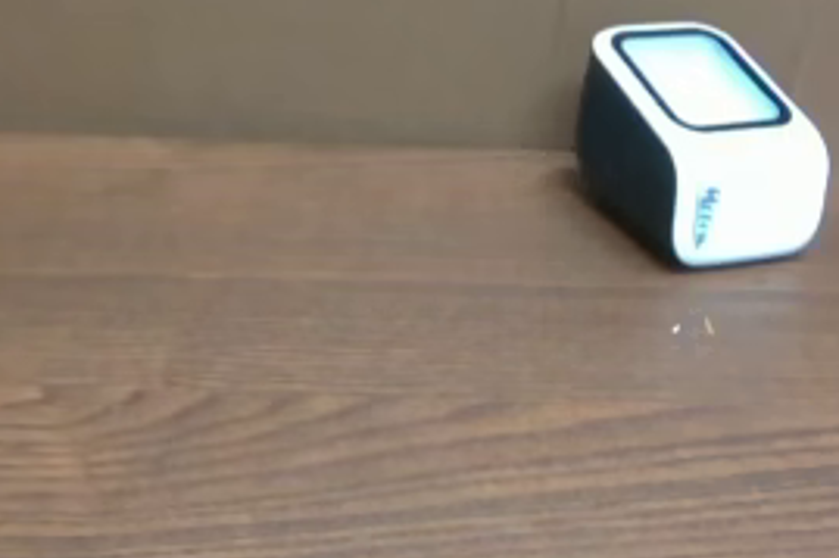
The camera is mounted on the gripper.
Can you confirm whether the scanner is narrower than 2 inches? Answer: No.
Should the scanner be moved right or left so that it lands in the horizontal middle of the photo? Answer: Left.
